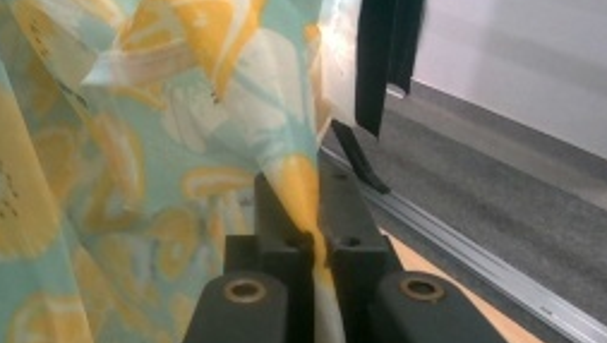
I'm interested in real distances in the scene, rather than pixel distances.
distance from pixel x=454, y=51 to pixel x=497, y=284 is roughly 0.85 meters
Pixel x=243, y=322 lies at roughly 0.06 meters from the camera.
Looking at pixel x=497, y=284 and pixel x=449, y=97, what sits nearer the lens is pixel x=497, y=284.
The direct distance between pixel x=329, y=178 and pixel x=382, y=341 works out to 0.04 meters.
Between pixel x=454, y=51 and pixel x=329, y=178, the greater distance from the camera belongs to pixel x=454, y=51.
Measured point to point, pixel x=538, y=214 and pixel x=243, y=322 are 1.63 meters apart.
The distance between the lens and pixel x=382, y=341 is 0.07 meters.
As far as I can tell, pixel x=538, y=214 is 1.55 meters from the camera.
